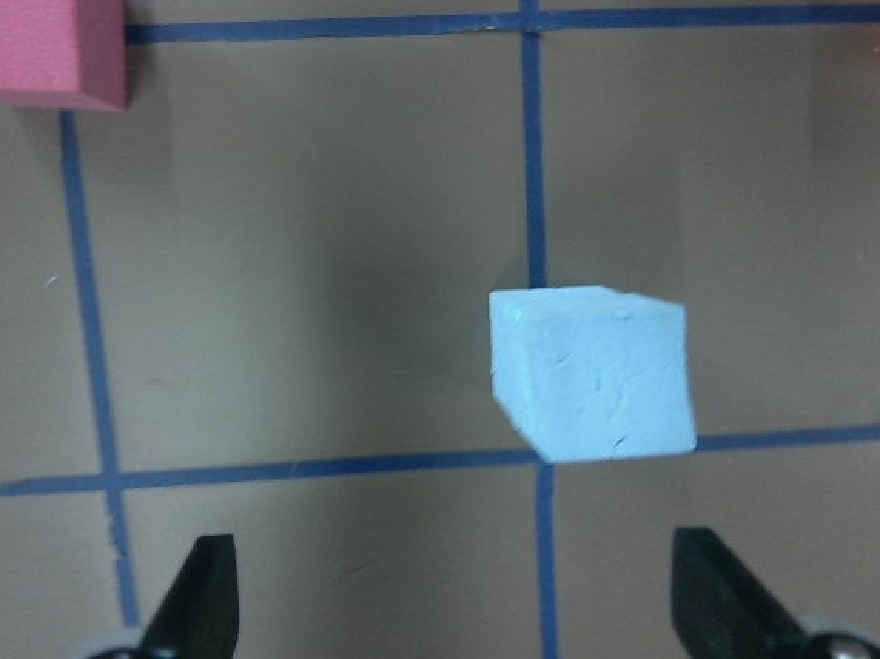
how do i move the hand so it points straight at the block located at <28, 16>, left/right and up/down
Shift 17.9 cm to the left and 16.3 cm up.
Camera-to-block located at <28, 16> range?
Approximately 32.2 cm.
